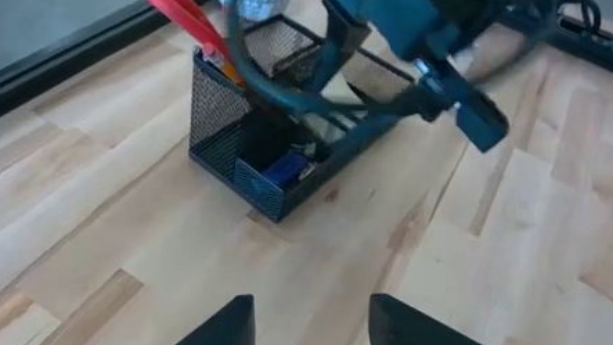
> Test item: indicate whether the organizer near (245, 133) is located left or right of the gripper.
left
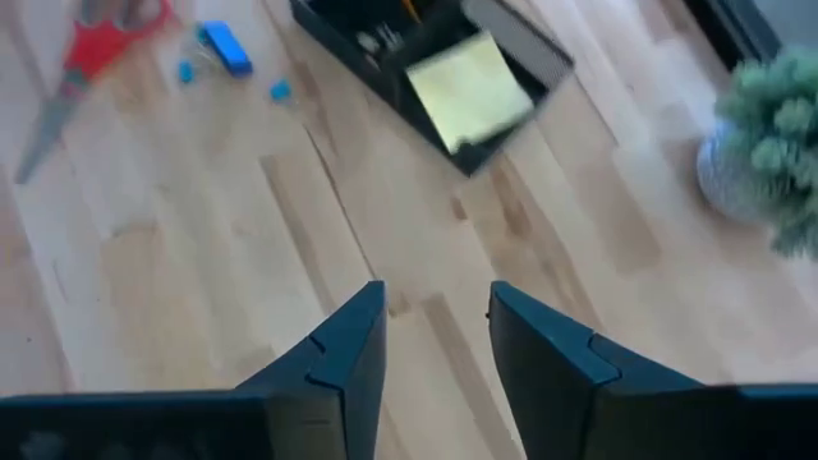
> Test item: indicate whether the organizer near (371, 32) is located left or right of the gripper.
left
